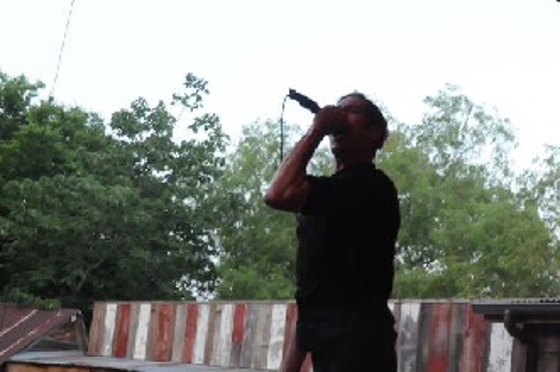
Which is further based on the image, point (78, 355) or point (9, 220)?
point (9, 220)

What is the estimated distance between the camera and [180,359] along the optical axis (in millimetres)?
21530

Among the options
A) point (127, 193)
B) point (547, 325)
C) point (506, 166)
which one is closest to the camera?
point (547, 325)

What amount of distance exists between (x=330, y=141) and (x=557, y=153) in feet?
133

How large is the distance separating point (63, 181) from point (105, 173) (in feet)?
3.71

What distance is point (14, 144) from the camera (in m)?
38.3

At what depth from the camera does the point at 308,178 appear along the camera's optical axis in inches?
168

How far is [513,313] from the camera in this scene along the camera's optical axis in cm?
1264

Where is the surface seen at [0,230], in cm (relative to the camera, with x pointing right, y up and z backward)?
(-680, -109, -3288)

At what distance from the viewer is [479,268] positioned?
38.5 m

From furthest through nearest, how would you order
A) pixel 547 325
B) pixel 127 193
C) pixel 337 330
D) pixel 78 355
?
pixel 127 193 > pixel 78 355 > pixel 547 325 > pixel 337 330

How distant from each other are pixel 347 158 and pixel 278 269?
3493 cm

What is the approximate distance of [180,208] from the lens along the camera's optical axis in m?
30.8

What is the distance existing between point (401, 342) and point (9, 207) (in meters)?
22.3

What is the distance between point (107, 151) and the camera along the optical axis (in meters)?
32.5

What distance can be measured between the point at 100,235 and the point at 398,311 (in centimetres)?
1537

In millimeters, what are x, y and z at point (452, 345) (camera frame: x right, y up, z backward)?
(1979, -1834, -15598)

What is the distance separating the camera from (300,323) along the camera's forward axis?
4.49 metres

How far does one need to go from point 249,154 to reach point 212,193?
55.7ft

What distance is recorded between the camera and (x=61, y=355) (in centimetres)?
2409

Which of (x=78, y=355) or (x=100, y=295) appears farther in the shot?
(x=100, y=295)

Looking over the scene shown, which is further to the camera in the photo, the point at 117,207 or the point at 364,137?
the point at 117,207

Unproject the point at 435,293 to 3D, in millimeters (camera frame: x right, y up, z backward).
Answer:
(4289, -2963, -37529)
